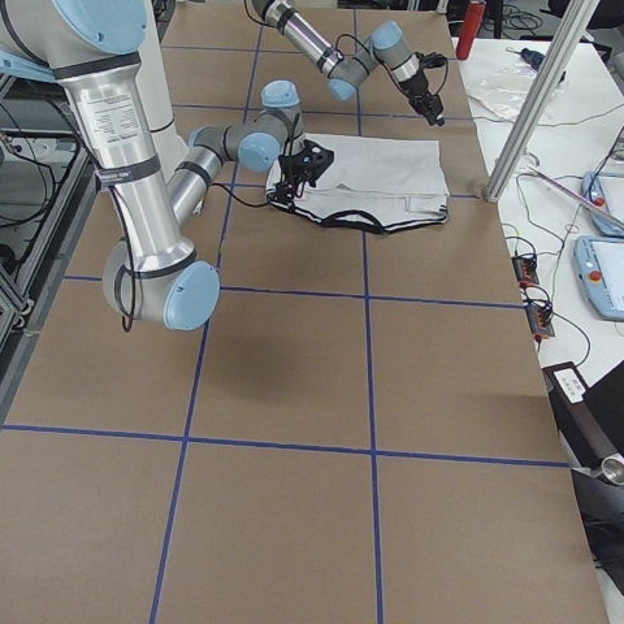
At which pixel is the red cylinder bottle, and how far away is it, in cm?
(473, 18), 197.0 cm
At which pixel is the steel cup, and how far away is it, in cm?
(615, 468), 105.5 cm
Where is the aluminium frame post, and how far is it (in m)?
(576, 21), 1.014 m
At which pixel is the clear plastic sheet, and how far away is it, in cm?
(505, 87), 197.0 cm
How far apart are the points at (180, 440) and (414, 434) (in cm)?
50.0
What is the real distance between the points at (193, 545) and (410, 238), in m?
0.946
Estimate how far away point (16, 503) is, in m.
0.946
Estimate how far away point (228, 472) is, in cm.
98.1
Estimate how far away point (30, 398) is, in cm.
107.3
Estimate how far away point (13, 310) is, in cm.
209.6
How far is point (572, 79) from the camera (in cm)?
202.7
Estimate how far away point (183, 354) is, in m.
1.140
